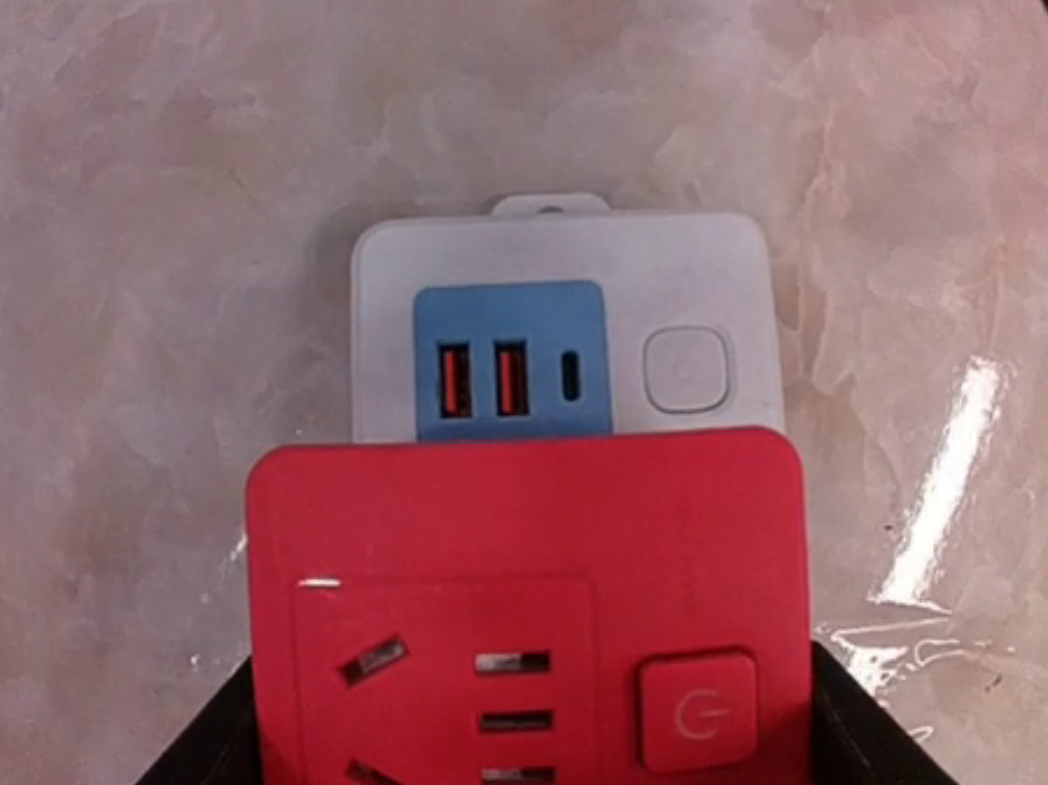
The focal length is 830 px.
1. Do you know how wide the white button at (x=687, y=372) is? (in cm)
1.5 cm, roughly.
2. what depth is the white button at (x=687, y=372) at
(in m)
0.144 m from the camera.
